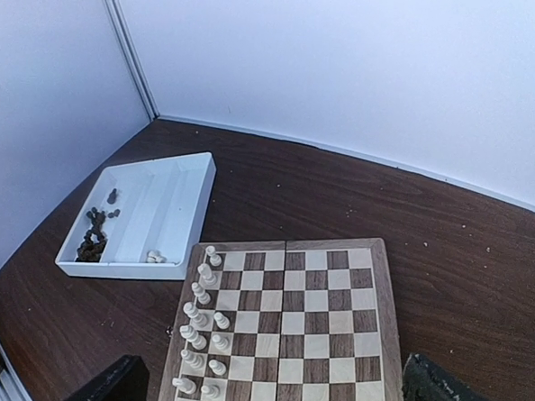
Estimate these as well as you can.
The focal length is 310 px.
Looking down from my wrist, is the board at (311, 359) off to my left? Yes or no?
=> no
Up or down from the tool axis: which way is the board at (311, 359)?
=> Go down.
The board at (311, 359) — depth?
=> 32.4 cm or so.
